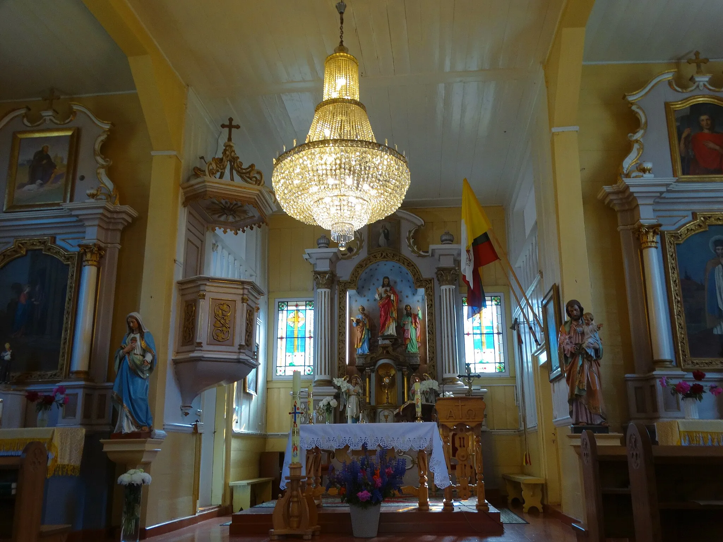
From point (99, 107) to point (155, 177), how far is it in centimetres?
147

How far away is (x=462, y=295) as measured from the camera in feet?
37.1

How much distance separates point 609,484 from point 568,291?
2817mm

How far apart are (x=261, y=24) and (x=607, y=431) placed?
544cm

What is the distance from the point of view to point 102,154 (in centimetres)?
777

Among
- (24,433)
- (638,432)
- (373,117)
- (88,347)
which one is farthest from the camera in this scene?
(373,117)

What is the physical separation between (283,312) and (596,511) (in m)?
8.33

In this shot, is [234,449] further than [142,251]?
Yes

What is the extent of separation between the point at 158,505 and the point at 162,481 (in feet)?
0.79

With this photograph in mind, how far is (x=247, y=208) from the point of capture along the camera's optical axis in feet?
26.8

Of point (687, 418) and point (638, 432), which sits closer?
point (638, 432)

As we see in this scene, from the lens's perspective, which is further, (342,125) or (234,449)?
(234,449)

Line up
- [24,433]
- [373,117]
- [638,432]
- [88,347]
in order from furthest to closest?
[373,117]
[88,347]
[24,433]
[638,432]

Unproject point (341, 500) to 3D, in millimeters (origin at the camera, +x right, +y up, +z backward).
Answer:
(-188, -2197, -6156)

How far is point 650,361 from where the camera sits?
649cm

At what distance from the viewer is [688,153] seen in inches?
278

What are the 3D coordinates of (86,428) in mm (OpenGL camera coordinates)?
(-2859, -1644, -6684)

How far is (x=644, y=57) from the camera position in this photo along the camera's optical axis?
7629mm

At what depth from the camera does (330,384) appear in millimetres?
10492

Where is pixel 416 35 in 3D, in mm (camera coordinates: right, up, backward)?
(616, 2628, -7164)

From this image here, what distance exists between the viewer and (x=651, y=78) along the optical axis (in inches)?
300

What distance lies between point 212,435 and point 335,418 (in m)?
1.96

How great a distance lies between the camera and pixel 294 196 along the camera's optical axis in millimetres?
6023
